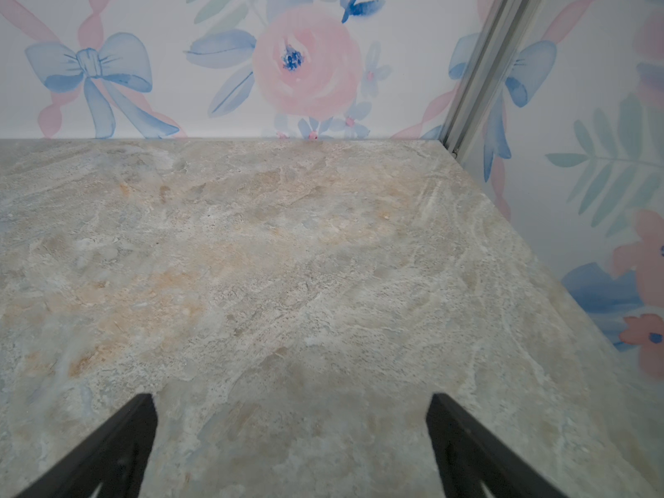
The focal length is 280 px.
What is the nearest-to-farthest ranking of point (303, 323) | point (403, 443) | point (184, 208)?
point (403, 443)
point (303, 323)
point (184, 208)

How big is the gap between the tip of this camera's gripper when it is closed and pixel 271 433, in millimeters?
85

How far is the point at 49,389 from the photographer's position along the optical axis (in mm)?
150

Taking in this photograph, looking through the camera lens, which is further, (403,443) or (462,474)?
(403,443)

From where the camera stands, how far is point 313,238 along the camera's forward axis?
0.267 m

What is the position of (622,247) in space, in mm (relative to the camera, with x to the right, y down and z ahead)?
(252, -1, 283)

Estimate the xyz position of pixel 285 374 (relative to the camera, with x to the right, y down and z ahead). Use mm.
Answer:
(-32, 77, 182)

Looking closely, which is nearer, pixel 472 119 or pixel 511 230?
pixel 511 230

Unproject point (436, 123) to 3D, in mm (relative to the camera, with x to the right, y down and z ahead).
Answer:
(160, -183, 464)

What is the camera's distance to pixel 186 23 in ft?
1.023

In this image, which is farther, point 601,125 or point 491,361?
point 601,125

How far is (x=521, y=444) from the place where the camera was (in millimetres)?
179

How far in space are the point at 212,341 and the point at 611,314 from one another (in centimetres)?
35.0

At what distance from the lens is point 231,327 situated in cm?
19.6

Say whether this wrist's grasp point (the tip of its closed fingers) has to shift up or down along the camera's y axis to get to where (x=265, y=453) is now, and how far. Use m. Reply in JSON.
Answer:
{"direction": "down", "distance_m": 0.056}

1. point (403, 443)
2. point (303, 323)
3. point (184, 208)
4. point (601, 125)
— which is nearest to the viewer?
point (403, 443)

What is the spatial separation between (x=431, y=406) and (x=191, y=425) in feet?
0.446

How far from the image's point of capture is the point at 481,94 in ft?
1.349

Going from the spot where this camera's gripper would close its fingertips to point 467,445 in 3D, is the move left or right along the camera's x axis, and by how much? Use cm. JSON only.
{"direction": "right", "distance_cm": 4.8}

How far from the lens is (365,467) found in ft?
0.518

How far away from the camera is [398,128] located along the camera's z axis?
0.457 m

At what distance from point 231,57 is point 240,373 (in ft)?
1.169

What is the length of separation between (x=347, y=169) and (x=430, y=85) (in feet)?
0.629

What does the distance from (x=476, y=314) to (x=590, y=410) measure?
0.078 m

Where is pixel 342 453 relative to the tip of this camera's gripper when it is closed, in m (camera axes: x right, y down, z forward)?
(0.018, 0.057, 0.065)

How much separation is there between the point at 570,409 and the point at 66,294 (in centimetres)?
36.0

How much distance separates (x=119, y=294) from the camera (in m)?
0.198
